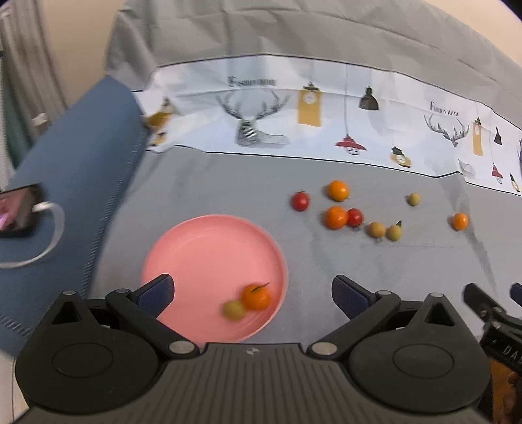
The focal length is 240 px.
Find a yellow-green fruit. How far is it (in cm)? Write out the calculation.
Position in the image: (234, 310)
Edge pixels: (229, 300), (237, 320)
Size in the image = √((237 - 229)² + (320 - 300)²) = 22 px
Actual size ≈ 2.8 cm
Distance = focal length × actual size / size in the image = 240 × 2.8 / 22 = 30.5 cm
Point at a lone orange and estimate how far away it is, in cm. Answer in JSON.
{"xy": [460, 221], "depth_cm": 37.9}
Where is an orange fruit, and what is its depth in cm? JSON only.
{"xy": [257, 297], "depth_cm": 29.6}
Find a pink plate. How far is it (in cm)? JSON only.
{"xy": [183, 248], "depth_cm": 35.9}
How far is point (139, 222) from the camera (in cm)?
38.2
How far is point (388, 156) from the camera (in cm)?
52.5
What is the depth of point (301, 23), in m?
0.44
